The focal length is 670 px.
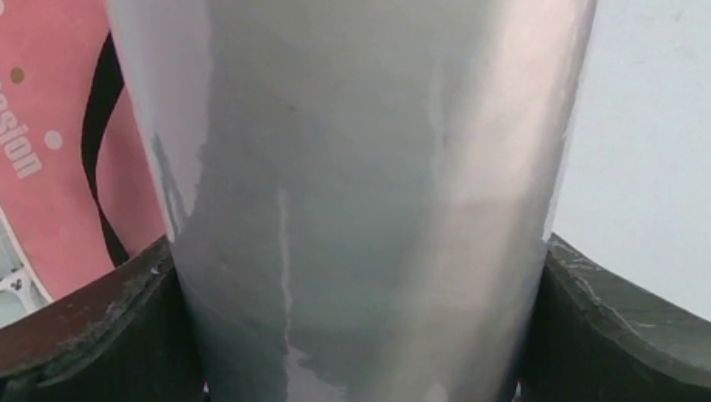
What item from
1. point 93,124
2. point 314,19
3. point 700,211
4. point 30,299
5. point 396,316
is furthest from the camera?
point 30,299

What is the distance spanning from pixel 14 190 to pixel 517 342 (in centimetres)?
33.2

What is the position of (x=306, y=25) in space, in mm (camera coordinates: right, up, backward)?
(-5, 17, -62)

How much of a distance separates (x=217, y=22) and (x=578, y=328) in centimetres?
6.5

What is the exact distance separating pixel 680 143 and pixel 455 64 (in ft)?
0.88

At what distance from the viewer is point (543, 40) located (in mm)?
69

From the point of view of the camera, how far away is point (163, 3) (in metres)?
0.07

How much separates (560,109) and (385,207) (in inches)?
1.00

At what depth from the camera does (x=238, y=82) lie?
0.223 feet

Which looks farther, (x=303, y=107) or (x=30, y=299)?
(x=30, y=299)

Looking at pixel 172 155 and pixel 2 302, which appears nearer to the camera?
pixel 172 155

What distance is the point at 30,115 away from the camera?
352 mm

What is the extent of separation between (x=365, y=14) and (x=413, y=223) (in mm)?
27

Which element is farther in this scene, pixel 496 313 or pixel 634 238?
pixel 634 238

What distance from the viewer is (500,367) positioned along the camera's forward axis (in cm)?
10.7

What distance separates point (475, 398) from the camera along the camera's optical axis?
0.11 meters

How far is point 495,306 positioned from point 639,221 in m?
0.24

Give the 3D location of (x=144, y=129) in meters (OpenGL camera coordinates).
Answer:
(-0.027, 0.009, -0.085)

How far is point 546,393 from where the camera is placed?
0.11 meters

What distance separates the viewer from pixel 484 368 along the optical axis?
0.336 ft

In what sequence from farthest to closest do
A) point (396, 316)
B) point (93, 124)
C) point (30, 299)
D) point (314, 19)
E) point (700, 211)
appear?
point (30, 299) > point (93, 124) > point (700, 211) > point (396, 316) > point (314, 19)

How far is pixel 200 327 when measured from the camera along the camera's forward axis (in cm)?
10.8

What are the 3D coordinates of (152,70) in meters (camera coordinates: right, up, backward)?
(-0.023, 0.015, -0.074)
